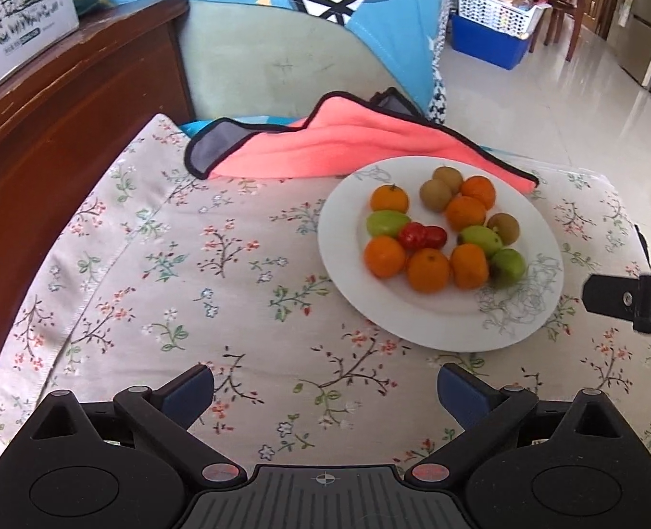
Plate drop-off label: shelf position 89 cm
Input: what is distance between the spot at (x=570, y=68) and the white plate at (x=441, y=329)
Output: The actual distance between the spot at (x=570, y=68) and the white plate at (x=441, y=329) is close to 2373 millimetres.
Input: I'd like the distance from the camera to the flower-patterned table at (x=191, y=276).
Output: The flower-patterned table at (x=191, y=276) lies at roughly 268 millimetres from the camera.
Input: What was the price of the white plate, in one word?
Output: Unknown
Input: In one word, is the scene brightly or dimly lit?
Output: Brightly
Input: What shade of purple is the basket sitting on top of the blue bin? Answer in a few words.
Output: It's white, not purple.
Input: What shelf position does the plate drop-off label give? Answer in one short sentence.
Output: The label gives a shelf position of 89 cm.
